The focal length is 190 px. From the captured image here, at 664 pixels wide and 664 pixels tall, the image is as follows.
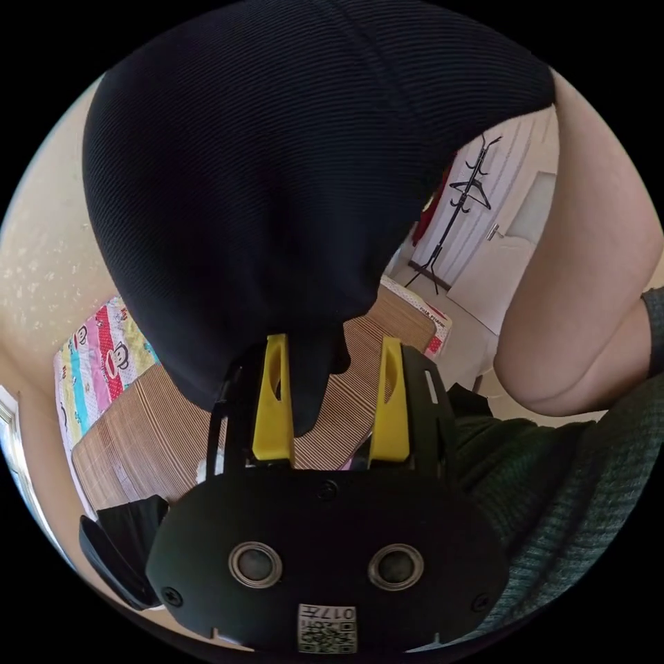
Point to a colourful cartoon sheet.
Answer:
[90, 360]

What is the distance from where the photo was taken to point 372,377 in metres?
0.715

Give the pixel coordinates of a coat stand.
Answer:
(463,200)

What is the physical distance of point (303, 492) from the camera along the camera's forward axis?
0.045m

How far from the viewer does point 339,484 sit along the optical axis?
0.156 ft

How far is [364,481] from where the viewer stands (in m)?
0.048

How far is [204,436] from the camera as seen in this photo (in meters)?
0.499

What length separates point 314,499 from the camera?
1.72 inches

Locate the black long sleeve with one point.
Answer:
[277, 180]

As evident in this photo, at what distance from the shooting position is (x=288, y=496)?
0.044 meters

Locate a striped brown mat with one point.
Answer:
(159,436)
